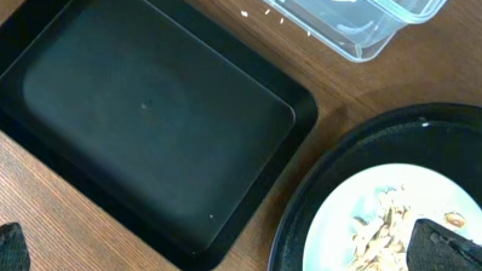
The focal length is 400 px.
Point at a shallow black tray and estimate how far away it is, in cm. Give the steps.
Location: (160, 115)
Edge pixels: (20, 8), (264, 195)
Size in pixels = √((264 − 20)² + (195 − 8)²) = 307 px
True size ≈ 27.8 cm
Distance = focal length × true size / size in pixels = 400 × 27.8 / 307 = 36.2 cm
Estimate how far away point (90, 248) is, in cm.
34.5
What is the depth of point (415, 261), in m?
0.09
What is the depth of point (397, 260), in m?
0.36
